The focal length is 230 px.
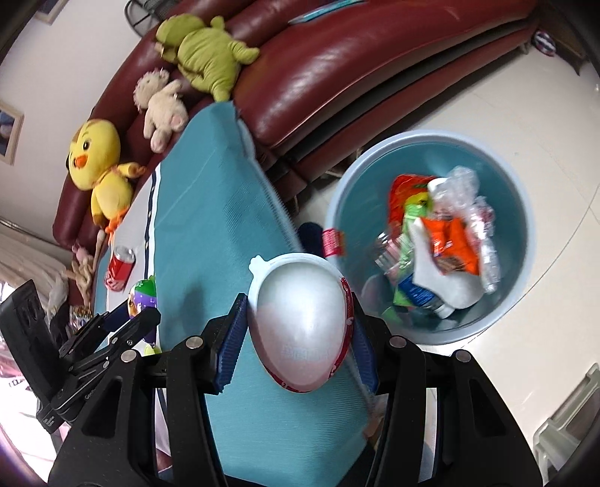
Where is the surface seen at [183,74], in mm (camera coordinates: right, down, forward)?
(-409, -605, 597)

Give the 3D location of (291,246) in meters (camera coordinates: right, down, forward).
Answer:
(-0.005, 0.005, 0.244)

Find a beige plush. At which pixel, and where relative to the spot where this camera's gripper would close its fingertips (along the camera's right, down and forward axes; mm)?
(161, 103), offset (-528, -578, 538)

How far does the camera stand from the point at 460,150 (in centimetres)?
20.4

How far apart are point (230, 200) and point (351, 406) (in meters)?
0.247

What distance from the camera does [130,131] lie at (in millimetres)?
797

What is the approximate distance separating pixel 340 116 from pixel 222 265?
49.4 centimetres

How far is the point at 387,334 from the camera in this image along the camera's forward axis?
8.2cm

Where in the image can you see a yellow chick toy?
[99,165]

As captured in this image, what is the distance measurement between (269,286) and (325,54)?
1.825ft

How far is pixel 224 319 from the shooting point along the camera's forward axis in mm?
91

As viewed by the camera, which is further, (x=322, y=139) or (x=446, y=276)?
(x=322, y=139)

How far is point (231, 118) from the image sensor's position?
413 mm

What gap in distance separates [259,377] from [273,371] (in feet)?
0.294

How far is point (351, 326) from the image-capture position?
0.323ft

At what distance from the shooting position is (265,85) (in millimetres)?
487

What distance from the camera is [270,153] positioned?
52.6 centimetres

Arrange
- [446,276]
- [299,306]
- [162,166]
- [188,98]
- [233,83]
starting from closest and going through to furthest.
1. [299,306]
2. [446,276]
3. [162,166]
4. [233,83]
5. [188,98]

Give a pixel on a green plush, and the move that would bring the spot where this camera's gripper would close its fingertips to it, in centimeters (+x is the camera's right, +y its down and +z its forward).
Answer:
[206, 55], offset (-29.8, -64.7, 39.9)

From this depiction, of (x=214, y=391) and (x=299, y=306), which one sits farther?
(x=299, y=306)

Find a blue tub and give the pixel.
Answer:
[520, 209]
